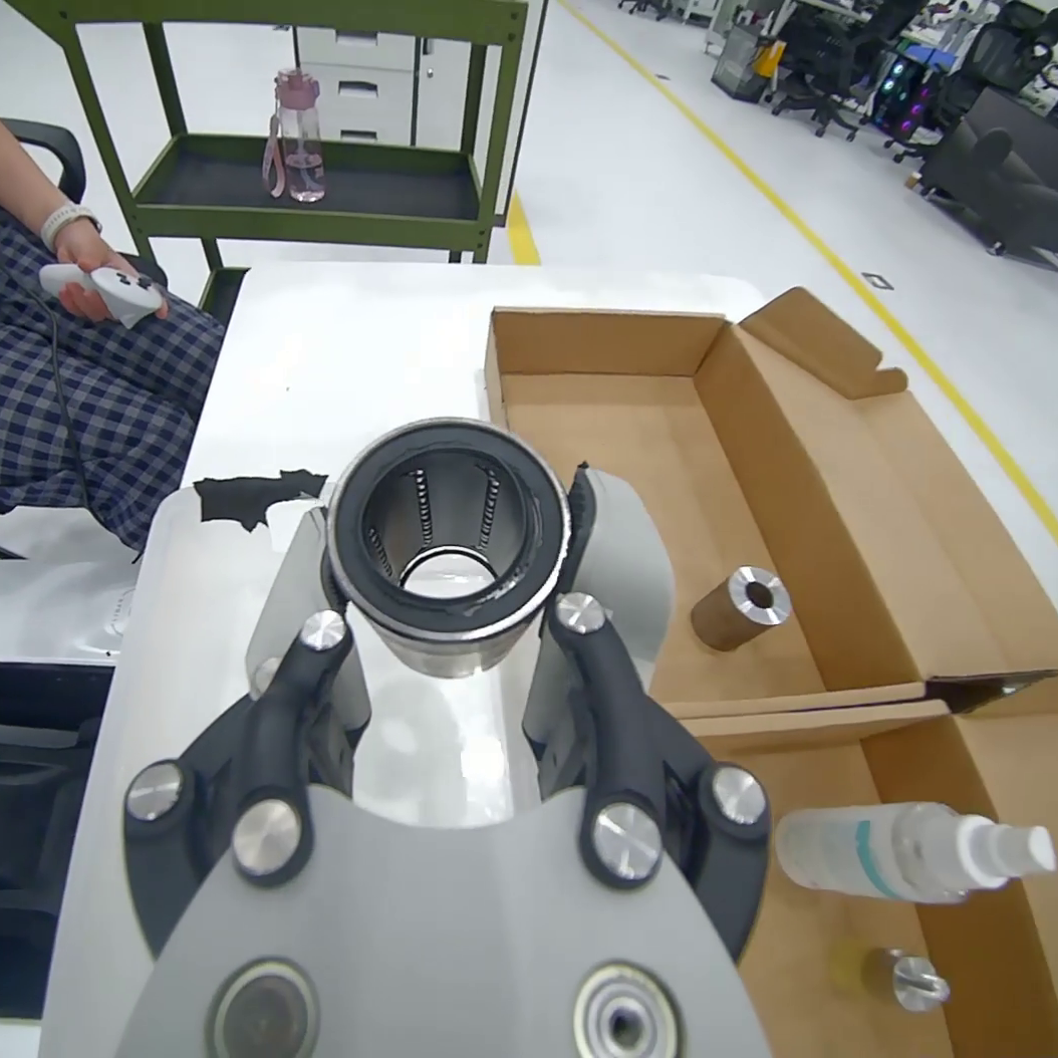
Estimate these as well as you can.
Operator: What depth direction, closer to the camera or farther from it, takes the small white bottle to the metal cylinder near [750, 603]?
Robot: farther
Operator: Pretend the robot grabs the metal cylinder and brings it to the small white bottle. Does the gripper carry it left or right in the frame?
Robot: right
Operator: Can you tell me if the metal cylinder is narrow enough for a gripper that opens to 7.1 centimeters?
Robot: Yes
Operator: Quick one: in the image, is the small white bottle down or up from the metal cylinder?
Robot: down
